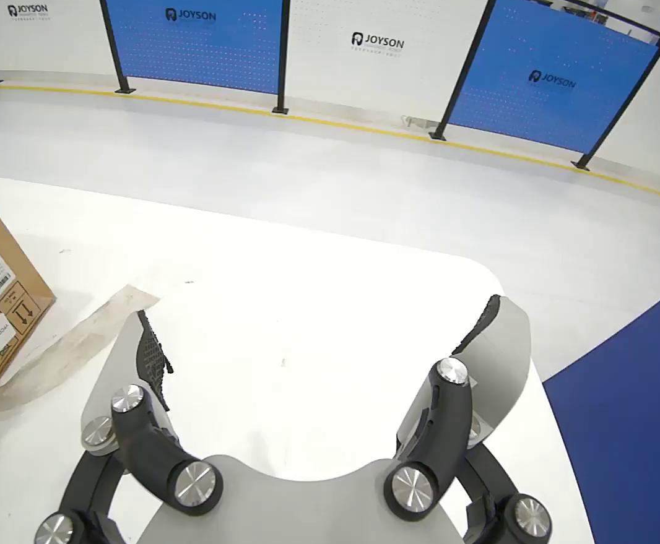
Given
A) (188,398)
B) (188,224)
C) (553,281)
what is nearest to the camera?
(188,398)

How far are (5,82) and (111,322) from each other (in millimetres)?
3915

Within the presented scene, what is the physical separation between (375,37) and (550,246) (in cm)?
196.5

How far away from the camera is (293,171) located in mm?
1928

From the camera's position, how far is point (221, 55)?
7.873 feet

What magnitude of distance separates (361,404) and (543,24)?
3.135 m

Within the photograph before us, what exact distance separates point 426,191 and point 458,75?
4.003ft

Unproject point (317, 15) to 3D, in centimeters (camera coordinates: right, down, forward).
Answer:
(-10.5, -189.1, 221.7)

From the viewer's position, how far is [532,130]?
266.5 cm

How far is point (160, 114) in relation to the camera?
7.464 ft

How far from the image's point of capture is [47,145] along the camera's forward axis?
1.771 meters

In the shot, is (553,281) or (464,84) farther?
(464,84)

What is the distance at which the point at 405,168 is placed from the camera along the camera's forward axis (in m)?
2.200

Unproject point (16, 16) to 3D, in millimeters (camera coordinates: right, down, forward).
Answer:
(-2568, -2129, 2136)

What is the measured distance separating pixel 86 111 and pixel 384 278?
289.5cm

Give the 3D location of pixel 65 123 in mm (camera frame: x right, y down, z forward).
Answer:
(-1882, -1057, 1998)

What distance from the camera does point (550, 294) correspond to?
1.474m

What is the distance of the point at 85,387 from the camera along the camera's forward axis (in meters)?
0.263

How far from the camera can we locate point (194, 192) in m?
1.630

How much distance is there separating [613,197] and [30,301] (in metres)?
3.509

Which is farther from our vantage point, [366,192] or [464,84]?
[464,84]

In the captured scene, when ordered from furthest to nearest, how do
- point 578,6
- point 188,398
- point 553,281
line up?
point 578,6 > point 553,281 > point 188,398

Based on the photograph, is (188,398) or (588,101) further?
(588,101)
